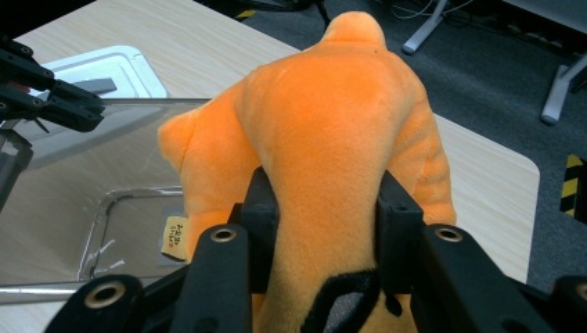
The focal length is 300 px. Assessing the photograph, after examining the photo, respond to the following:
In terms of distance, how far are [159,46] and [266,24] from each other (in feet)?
4.267

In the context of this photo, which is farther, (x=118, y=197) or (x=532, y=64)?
(x=532, y=64)

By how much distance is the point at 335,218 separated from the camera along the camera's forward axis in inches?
2.86

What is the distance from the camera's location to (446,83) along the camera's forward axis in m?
1.541

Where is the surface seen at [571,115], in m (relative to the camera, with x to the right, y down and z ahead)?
(1.397, -0.252, 1.502)

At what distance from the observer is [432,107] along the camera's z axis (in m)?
1.429

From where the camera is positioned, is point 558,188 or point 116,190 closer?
point 116,190

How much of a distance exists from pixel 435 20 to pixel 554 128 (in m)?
0.862

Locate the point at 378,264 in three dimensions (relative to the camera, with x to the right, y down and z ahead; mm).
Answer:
(21, 24, 75)

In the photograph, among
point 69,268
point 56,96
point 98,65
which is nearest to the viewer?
point 56,96

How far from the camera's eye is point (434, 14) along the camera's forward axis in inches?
69.56

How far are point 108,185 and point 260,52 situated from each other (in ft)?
1.055

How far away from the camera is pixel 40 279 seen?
29.8 centimetres

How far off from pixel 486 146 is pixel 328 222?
1.582 feet

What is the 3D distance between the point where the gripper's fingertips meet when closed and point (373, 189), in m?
0.038

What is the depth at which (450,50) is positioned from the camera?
1.710m

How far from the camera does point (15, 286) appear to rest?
293mm

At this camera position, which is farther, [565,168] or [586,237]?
[565,168]

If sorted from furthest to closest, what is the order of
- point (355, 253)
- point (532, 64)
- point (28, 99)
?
point (532, 64)
point (28, 99)
point (355, 253)

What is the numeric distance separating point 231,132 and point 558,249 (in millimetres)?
1418

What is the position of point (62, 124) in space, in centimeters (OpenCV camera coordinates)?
(-19.6, -3.6, 25.4)

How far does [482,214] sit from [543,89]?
1.703 m

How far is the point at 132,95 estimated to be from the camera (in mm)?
430

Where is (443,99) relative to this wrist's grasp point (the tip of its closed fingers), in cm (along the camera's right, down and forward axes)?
(73.1, -33.5, 135.9)

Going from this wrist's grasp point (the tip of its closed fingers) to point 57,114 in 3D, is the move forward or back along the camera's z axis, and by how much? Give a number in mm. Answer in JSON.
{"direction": "forward", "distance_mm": 134}

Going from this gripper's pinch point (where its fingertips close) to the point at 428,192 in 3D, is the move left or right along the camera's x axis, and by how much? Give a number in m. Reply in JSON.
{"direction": "right", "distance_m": 0.037}

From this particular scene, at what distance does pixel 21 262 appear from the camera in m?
0.305
